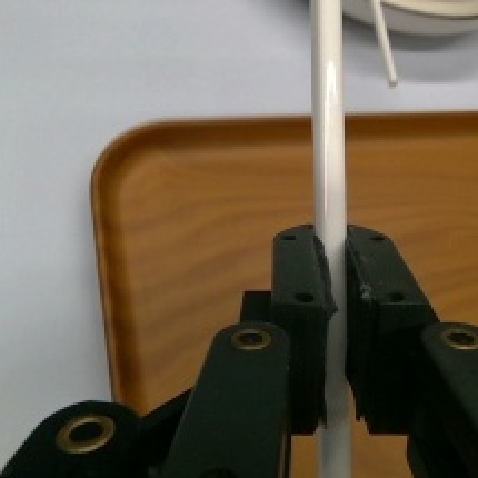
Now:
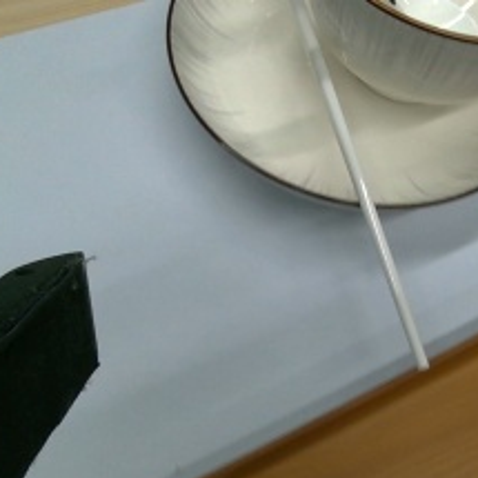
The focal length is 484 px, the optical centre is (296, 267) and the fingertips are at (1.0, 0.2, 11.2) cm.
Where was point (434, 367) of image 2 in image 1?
[411, 123]
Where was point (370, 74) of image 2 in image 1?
out of view
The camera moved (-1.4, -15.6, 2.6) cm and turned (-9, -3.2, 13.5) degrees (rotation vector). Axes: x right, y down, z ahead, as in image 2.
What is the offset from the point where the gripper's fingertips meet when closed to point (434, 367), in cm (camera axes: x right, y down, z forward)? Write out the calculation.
Same point in image 1: (411, 123)
Lens distortion: small
Corrected for the turn = (411, 123) rotated by (9, 3.2, -13.5) degrees = (399, 5)
Disparity in y = 5 − 367 = -362 px
Pixels from centre = 5 − 267 = -262 px
Depth = (focal length × move down − pixels from centre × move ahead) ÷ disparity = (484 × (-15.6) − (-262) × 2.6) ÷ (-362) = (-7550.4 − (-681.2)) ÷ (-362) = -6869.2 ÷ (-362) = 19.0 cm
Right of the camera = (x − centre x) × depth ÷ focal length = (434 − 296) × 19.0 ÷ 484 = 5.4 cm
Down from the camera = (y − centre y) × depth ÷ focal length = (367 − 267) × 19.0 ÷ 484 = 3.9 cm
From the fingertips = (right, down, depth) − fingertips = (5.4, 3.9, 19.0) − (1.0, 0.2, 11.2) = (4.4, 3.7, 7.8) cm
Would the fingertips close on that exact spot? no
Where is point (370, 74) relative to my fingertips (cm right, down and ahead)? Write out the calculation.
Same point in image 1: out of view, so can't triangulate
Depth ≈ 20.1 cm
Right of the camera = (x − centre x) × depth ÷ focal length = (370 − 296) × 20.1 ÷ 484 = 3.1 cm
Down from the camera = (y − centre y) × depth ÷ focal length = (74 − 267) × 20.1 ÷ 484 = -8.0 cm
From the fingertips = (right, down, depth) − fingertips = (3.1, -8.0, 20.1) − (1.0, 0.2, 11.2) = (2.1, -8.2, 8.9) cm
Would the fingertips close on that exact spot? no
